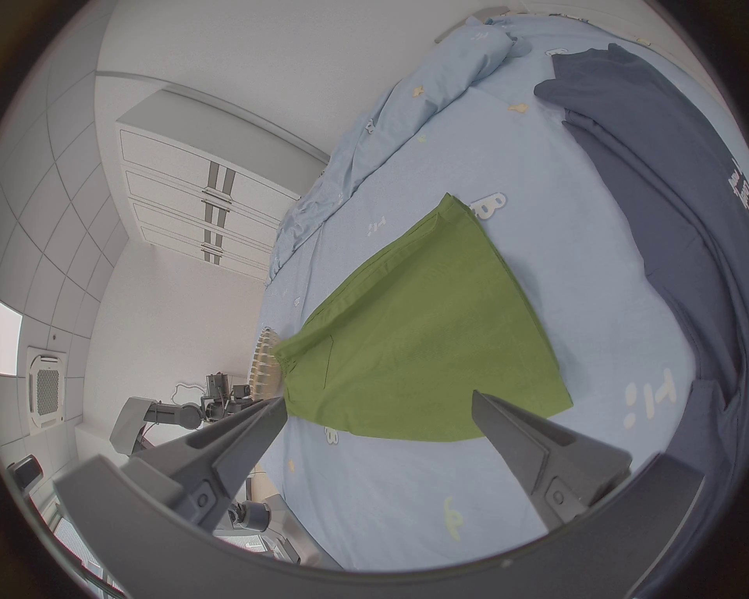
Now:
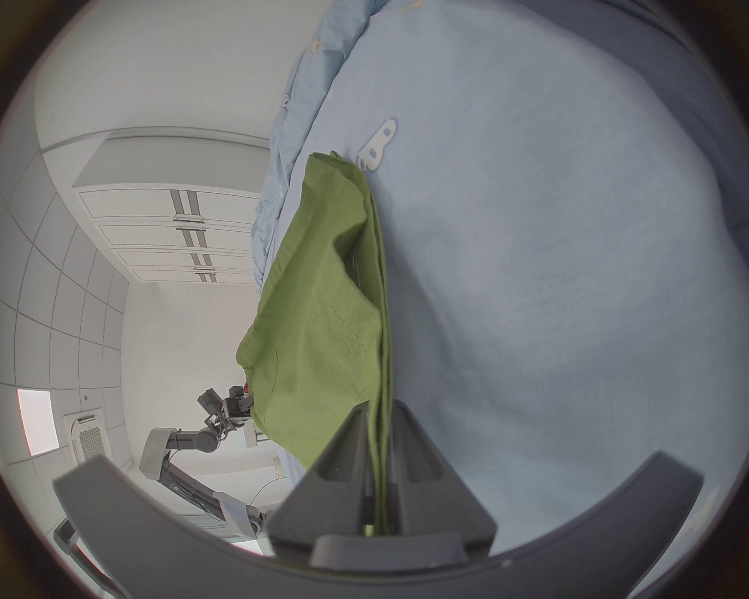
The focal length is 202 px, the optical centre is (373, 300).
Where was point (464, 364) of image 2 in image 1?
[542, 322]
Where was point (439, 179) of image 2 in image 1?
[533, 240]
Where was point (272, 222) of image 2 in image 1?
[315, 223]
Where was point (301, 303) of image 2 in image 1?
[397, 291]
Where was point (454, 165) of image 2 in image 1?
[541, 237]
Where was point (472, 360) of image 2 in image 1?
[546, 320]
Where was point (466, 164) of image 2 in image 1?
[547, 238]
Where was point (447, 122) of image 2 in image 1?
[540, 214]
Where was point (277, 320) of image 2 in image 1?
[356, 303]
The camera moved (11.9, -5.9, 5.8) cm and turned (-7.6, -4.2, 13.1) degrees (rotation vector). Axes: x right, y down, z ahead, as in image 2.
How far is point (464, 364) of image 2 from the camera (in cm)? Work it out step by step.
In image 1: (542, 322)
Lens distortion: too large to triangulate
Depth ≈ 7.3 cm
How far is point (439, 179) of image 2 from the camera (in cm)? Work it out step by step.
In image 1: (533, 240)
Lens distortion: too large to triangulate
Depth ≈ 8.3 cm
